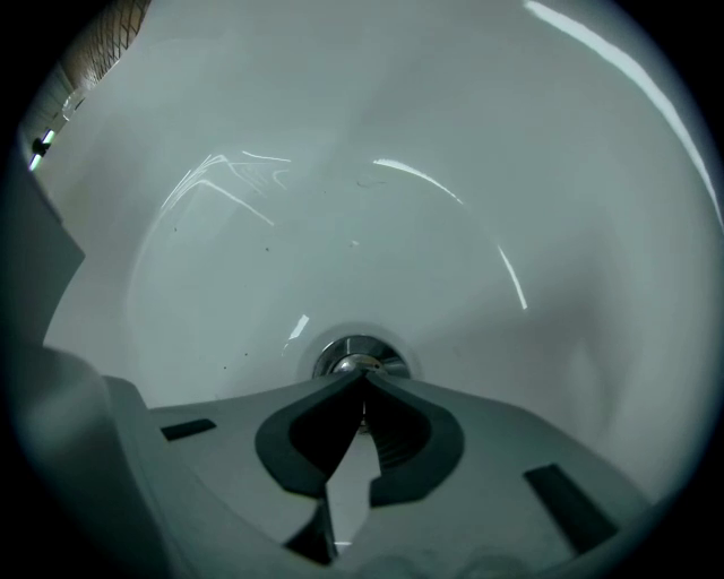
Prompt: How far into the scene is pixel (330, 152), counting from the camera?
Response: ~5.8 inches

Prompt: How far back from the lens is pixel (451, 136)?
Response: ~4.6 inches

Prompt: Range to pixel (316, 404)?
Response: ~2.5 inches

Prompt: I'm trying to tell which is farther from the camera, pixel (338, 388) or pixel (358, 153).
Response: Pixel (358, 153)

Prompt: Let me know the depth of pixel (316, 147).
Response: ~5.9 inches

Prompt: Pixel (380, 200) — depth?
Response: ~5.6 inches

